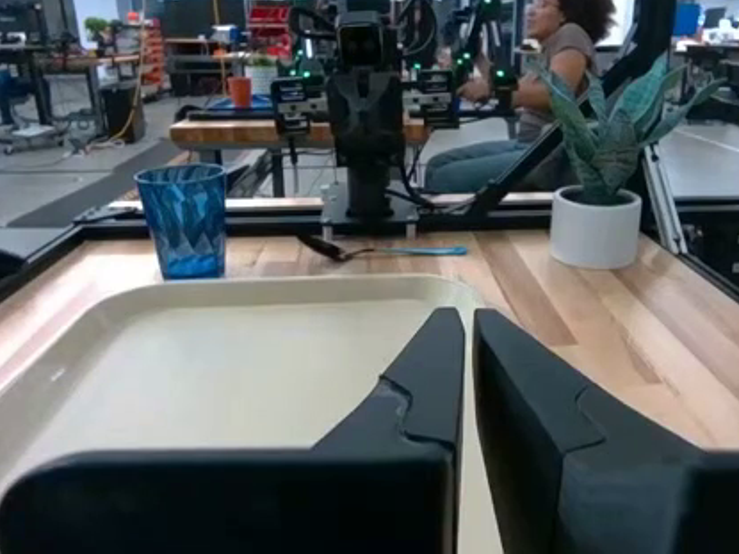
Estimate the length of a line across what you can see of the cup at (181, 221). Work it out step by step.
Actual span ≈ 7.1 cm
Edges: (147, 222), (222, 220)
Span in the image = √((222 - 147)² + (222 - 220)²) = 75 px
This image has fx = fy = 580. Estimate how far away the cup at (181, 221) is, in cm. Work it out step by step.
Depth = focal length × actual span / span in the image = 580 × 7.1 / 75 = 54.9 cm
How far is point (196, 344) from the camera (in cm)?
48.5
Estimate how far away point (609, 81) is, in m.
0.72
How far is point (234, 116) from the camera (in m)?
1.80
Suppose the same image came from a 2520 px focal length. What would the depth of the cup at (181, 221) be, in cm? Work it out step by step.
Depth = focal length × actual span / span in the image = 2520 × 7.1 / 75 = 238.6 cm
